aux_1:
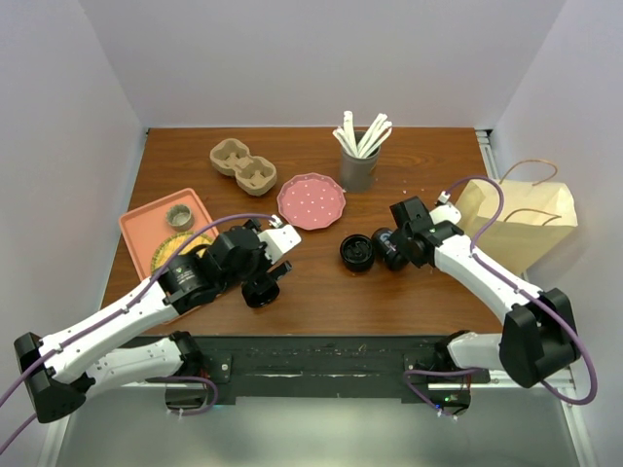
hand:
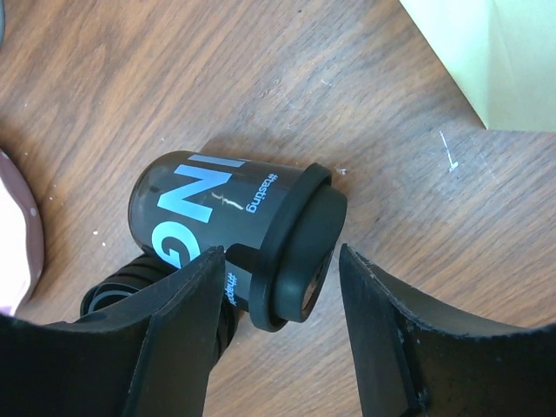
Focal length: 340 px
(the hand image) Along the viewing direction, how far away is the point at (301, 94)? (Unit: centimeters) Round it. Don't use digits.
Twenty-one centimetres
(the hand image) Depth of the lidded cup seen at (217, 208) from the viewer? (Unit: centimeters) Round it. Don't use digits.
Sixteen centimetres
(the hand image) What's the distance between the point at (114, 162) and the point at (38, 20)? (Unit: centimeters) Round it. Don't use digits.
Eleven centimetres
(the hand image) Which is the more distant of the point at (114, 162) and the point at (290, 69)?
The point at (114, 162)
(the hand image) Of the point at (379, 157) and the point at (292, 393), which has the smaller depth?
The point at (379, 157)
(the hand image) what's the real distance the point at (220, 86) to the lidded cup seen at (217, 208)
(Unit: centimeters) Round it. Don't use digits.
Ten centimetres
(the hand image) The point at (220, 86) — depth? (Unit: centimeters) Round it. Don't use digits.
Twenty-one centimetres
